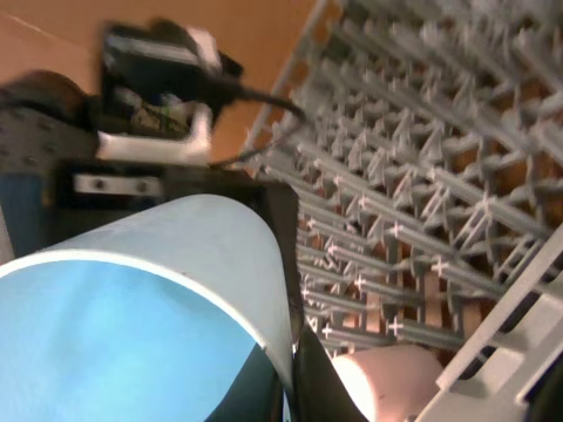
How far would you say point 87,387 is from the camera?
100 millimetres

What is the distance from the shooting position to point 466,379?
241 mm

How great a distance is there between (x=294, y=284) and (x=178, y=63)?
0.350 ft

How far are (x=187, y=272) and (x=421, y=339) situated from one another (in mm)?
260

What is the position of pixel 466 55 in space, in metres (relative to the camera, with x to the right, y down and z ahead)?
(0.193, -0.162, 0.391)

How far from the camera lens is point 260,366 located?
0.071 m

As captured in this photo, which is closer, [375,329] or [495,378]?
[495,378]

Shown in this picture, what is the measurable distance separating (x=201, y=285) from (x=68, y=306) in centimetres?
5.2

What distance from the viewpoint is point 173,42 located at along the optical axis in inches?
6.49

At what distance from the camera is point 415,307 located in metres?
0.357

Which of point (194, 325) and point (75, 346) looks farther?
point (194, 325)

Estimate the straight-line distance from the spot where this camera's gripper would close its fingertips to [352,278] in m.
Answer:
0.367

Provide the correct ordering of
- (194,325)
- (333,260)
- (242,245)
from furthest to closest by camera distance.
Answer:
(333,260) → (194,325) → (242,245)

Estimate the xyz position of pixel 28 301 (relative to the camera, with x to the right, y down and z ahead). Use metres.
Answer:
(-0.059, 0.021, 0.089)

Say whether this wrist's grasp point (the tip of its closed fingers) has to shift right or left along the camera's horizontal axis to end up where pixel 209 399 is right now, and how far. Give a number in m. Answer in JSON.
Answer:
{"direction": "left", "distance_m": 0.023}

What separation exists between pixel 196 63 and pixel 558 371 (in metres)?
0.281

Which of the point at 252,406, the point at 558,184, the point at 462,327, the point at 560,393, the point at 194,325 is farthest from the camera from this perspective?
the point at 462,327

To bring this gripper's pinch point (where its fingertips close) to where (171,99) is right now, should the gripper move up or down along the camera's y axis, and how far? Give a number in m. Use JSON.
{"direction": "up", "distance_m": 0.085}

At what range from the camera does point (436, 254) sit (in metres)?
0.351

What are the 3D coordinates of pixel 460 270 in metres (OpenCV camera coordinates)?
(0.129, 0.043, 0.271)

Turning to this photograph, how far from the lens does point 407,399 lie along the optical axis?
0.890ft

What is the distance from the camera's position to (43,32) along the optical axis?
67.6 centimetres

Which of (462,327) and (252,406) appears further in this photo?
(462,327)

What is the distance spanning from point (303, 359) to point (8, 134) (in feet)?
0.745

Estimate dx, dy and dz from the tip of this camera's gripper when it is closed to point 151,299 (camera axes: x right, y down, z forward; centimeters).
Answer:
(-4.3, -0.6, 2.9)

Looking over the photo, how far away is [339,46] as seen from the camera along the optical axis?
1.950 ft

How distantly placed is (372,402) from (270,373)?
223mm
